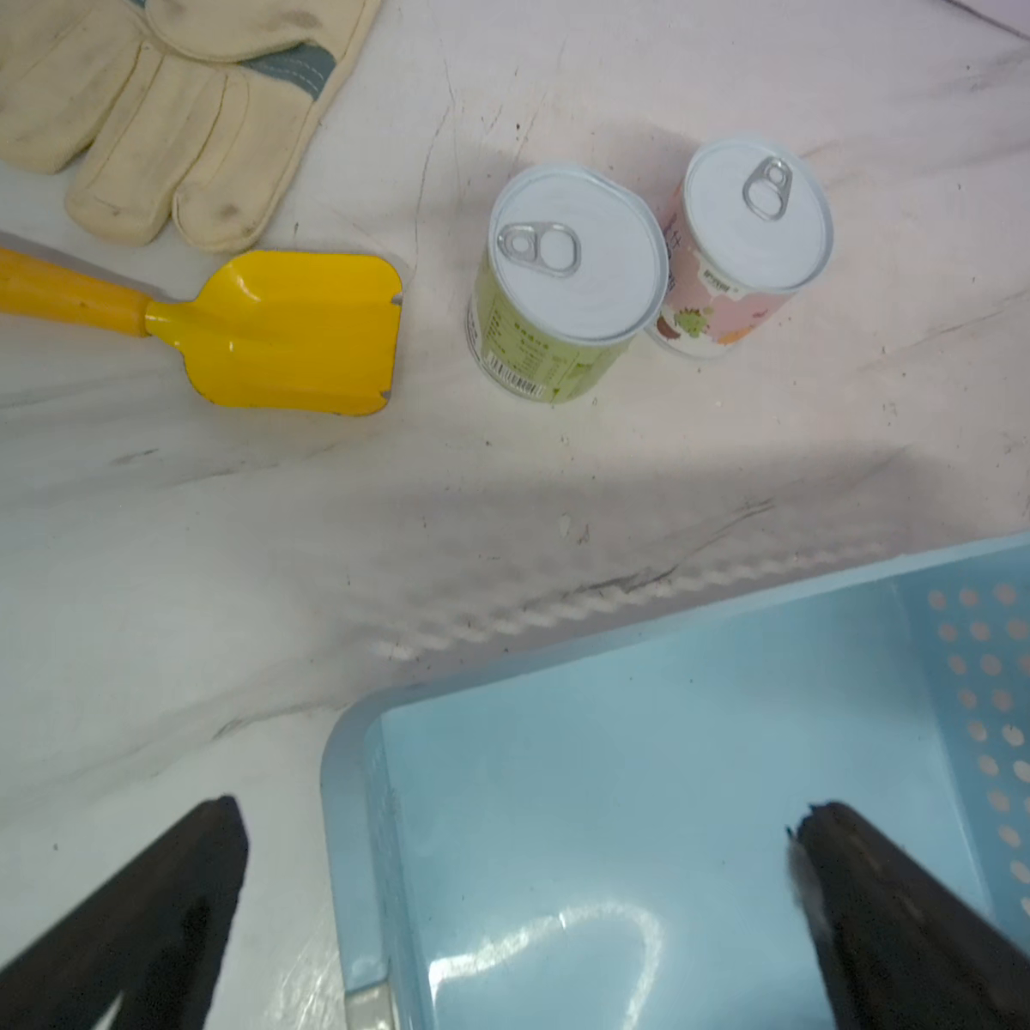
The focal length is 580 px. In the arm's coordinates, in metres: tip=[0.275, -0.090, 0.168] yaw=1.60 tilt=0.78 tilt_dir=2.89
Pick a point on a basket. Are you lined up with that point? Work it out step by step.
Basket: pixel (562, 802)
Where the gripper would land if it went straight down: (433, 744)
Offset right in the image: about 0.054 m
Offset up in the image: about -0.023 m
Image right, in the arm's axes = (cos(yaw), sin(yaw)) = (cos(1.60), sin(1.60)) = (-0.029, 1.000)
Image up, in the arm's axes = (-sin(yaw), cos(yaw)) = (-1.000, -0.029)
Move = offset right * image right + offset up * image up = 0.054 * (-0.029, 1.000) + (-0.023) * (-1.000, -0.029) = (0.021, 0.055) m
New position = tip + move = (0.275, -0.090) + (0.021, 0.055) = (0.296, -0.035) m
Length of the move = sqrt(0.021^2 + 0.055^2) = 0.059 m
Lined up (within 0.02 m)? 0.059 >= 0.02, so no
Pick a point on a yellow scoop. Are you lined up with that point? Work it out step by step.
Yellow scoop: pixel (287, 330)
Where the gripper would land if it went straight down: (433, 744)
Offset right in the image: about -0.069 m
Offset up in the image: about 0.160 m
Image right, in the arm's axes = (cos(yaw), sin(yaw)) = (cos(1.60), sin(1.60)) = (-0.029, 1.000)
Image up, in the arm's axes = (-sin(yaw), cos(yaw)) = (-1.000, -0.029)
Move = offset right * image right + offset up * image up = -0.069 * (-0.029, 1.000) + 0.160 * (-1.000, -0.029) = (-0.158, -0.074) m
New position = tip + move = (0.275, -0.090) + (-0.158, -0.074) = (0.117, -0.164) m
Length of the move = sqrt((-0.158)^2 + (-0.074)^2) = 0.174 m
Lined up (within 0.02 m)? 0.174 >= 0.02, so no
